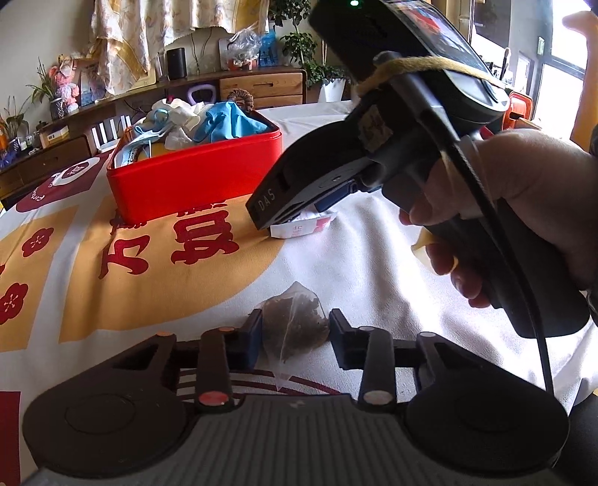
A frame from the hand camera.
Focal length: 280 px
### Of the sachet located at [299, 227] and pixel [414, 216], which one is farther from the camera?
sachet located at [299, 227]

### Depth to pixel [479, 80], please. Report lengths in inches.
3.2

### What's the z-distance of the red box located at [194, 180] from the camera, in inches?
9.6

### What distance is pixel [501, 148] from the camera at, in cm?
7.2

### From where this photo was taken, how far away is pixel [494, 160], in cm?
7.4

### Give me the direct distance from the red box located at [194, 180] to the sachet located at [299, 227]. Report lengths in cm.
11.2

